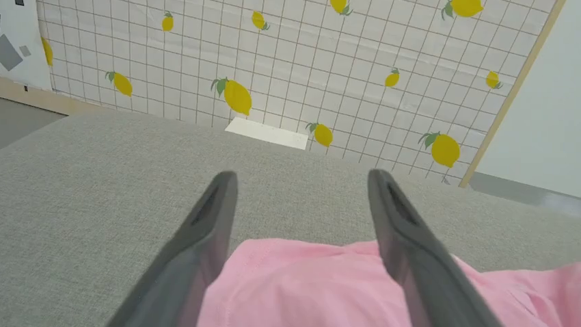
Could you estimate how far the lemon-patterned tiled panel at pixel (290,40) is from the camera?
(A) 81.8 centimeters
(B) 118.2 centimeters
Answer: A
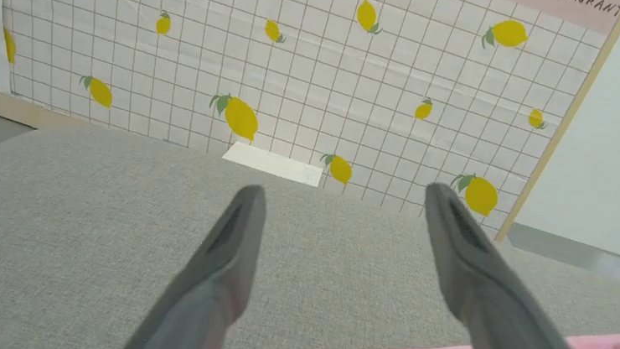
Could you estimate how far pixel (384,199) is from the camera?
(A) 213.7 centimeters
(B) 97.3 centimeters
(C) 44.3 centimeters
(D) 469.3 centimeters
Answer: B
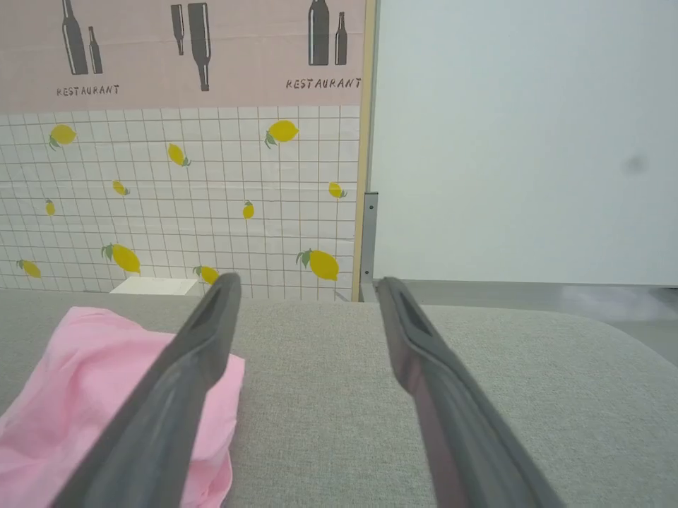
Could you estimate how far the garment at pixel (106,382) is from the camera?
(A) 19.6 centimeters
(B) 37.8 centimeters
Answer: A
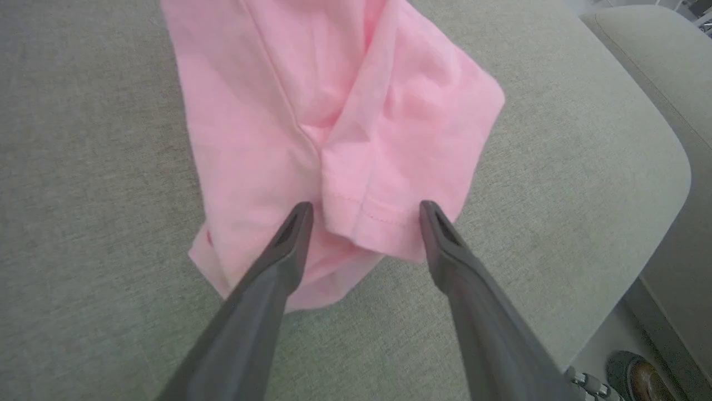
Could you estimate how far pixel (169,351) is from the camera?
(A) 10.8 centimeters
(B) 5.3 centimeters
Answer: A
